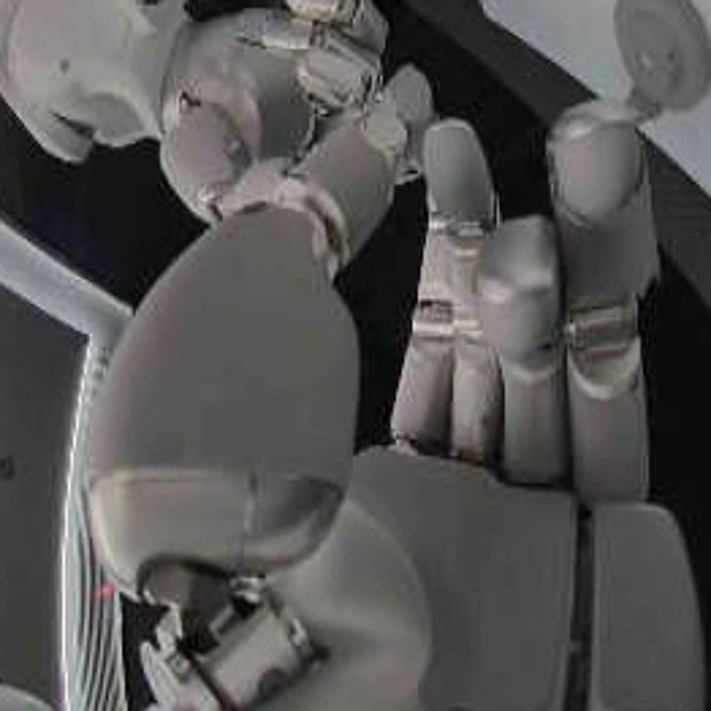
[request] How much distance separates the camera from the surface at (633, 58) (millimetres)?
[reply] 131 millimetres
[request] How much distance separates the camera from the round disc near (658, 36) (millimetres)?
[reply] 107 millimetres
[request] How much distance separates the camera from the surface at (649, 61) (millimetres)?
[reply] 121 millimetres
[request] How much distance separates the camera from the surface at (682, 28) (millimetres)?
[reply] 93 millimetres
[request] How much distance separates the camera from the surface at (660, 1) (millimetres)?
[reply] 96 millimetres
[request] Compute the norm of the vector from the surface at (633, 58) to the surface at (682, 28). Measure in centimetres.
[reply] 4 centimetres
